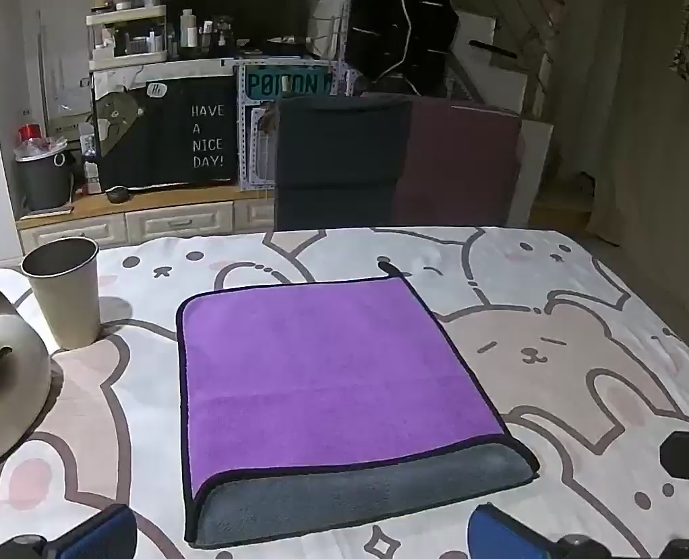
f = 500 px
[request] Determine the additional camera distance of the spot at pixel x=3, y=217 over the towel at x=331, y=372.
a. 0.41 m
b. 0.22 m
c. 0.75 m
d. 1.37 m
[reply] d
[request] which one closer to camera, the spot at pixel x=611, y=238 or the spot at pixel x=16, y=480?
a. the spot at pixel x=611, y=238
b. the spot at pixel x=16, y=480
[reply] b
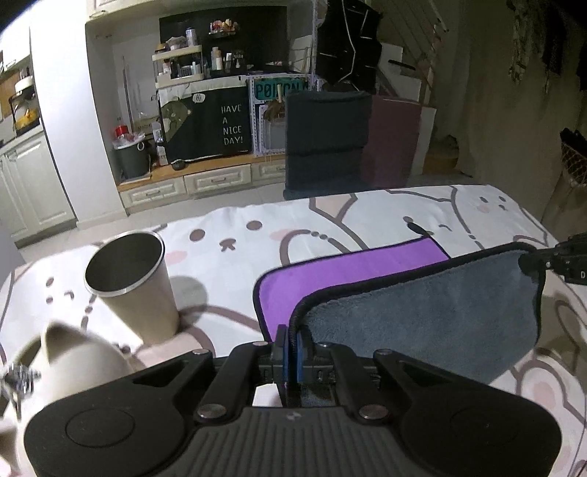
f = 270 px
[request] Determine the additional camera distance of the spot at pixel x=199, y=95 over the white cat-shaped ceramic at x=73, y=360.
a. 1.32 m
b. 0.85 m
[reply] a
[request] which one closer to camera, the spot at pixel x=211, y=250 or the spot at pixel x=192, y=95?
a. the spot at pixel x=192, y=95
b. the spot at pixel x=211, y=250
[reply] b
